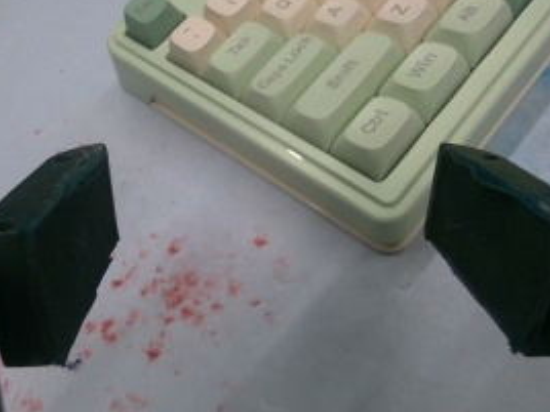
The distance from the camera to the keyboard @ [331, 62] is 145 mm.
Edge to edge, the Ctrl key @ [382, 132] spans 23 mm.
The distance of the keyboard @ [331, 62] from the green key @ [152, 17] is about 71 mm.
